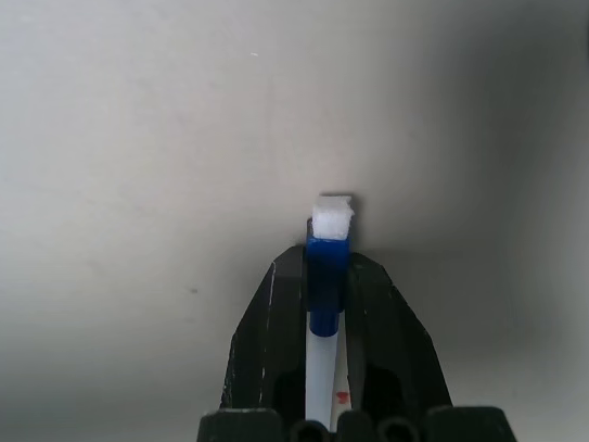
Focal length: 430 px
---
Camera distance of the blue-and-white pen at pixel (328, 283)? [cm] Approximately 11.8 cm.
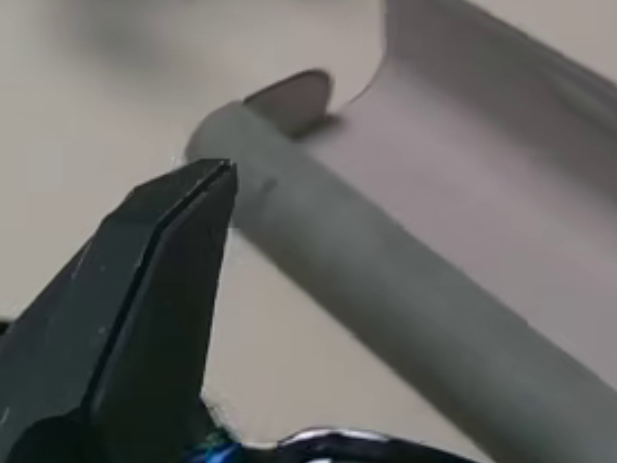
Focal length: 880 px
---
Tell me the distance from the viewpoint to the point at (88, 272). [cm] Approximately 9.8 cm.
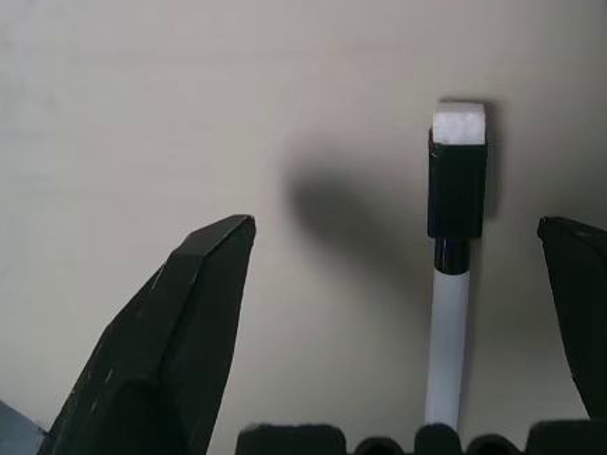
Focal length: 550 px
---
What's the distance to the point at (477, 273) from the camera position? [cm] Approximately 13.7 cm.
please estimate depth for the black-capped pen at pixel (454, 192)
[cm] Approximately 12.0 cm.
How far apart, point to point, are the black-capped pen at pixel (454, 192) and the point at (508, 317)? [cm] Approximately 4.3 cm.
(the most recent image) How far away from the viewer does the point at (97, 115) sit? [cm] Approximately 13.7 cm.
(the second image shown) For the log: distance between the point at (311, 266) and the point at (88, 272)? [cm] Approximately 14.4 cm.
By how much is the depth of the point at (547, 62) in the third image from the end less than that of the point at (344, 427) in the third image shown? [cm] 7.1 cm.
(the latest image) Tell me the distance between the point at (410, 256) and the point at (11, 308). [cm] Approximately 12.2 cm.
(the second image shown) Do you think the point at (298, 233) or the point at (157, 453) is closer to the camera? The point at (157, 453).
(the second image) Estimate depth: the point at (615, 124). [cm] Approximately 24.5 cm.
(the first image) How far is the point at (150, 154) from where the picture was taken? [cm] Approximately 10.8 cm.
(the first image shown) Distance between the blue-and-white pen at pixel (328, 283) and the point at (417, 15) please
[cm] Approximately 6.9 cm.
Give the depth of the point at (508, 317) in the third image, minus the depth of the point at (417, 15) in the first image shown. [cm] 4.6 cm.
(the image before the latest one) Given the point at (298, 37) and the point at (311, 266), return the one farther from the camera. The point at (298, 37).
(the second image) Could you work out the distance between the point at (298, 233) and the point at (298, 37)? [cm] Approximately 11.7 cm.
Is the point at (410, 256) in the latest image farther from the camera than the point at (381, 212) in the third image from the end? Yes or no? Yes.
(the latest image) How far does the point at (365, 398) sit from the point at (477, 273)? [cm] Approximately 5.3 cm.
